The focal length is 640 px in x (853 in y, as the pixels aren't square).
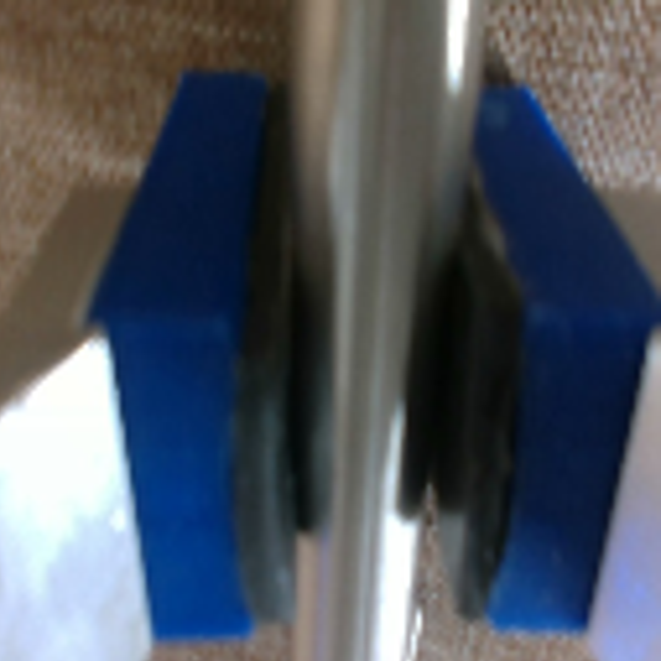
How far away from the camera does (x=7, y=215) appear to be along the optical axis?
18.6 centimetres

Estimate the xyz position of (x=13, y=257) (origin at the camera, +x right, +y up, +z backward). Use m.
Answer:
(-0.094, 0.016, -0.192)

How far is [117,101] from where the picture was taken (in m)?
0.167

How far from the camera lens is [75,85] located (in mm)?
167

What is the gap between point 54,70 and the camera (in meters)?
0.166

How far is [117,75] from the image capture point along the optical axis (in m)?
0.165

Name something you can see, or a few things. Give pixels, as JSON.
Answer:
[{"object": "handle", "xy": [372, 236]}]

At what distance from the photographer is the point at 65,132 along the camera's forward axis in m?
0.173

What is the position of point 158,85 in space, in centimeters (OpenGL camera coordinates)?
(-4.4, 4.7, -16.6)

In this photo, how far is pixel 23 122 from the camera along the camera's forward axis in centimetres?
17.4

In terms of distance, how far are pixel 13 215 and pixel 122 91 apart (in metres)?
0.048

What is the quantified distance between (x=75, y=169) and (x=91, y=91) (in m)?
0.018

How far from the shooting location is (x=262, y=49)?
0.159m
